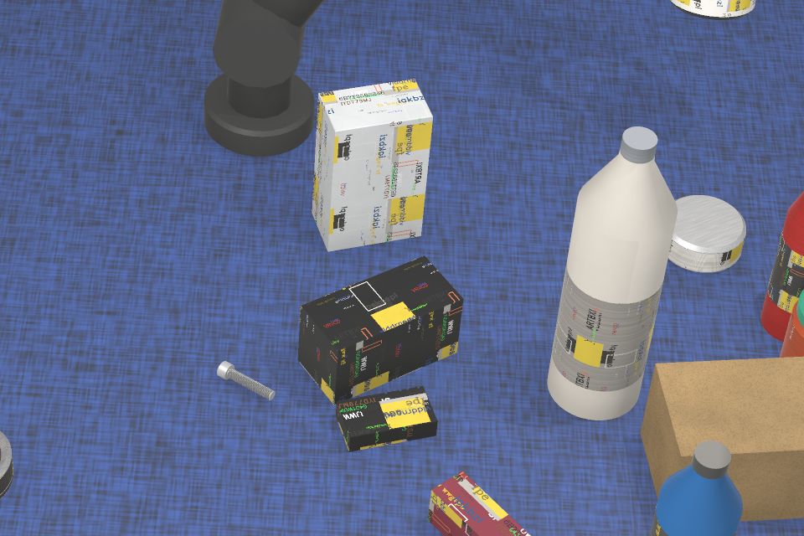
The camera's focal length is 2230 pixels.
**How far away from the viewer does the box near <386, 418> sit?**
2.04m

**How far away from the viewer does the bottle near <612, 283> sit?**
1.96m

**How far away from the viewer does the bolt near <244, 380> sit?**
2.07m

